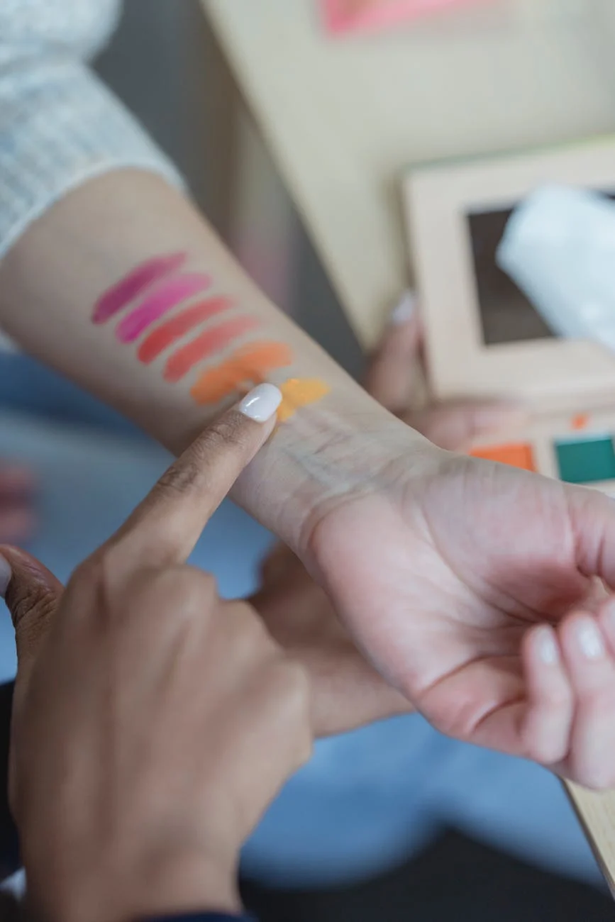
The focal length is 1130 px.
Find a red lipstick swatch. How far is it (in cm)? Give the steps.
Position in the image: (206, 347)
Edges: (164, 374), (255, 317)
Size in the image = sqrt((255 - 164)**2 + (374 - 317)**2) = 107 px
Physical size ~ 3.3 cm
Distance = focal length * physical size / size in the image = 1130 * 3.3 / 107 = 34.9 cm
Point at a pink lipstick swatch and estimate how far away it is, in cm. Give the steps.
Position in the image: (160, 303)
Edges: (116, 335), (203, 274)
Size in the image = sqrt((203 - 116)**2 + (335 - 274)**2) = 106 px
Physical size ~ 3.3 cm
Distance = focal length * physical size / size in the image = 1130 * 3.3 / 106 = 35.2 cm
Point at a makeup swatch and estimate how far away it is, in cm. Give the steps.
Position in the image: (240, 371)
Edges: (192, 396), (289, 347)
Size in the image = sqrt((289 - 192)**2 + (396 - 347)**2) = 109 px
Physical size ~ 3.4 cm
Distance = focal length * physical size / size in the image = 1130 * 3.4 / 109 = 35.2 cm
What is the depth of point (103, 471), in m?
0.426
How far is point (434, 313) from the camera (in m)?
0.367
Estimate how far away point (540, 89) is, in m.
0.404
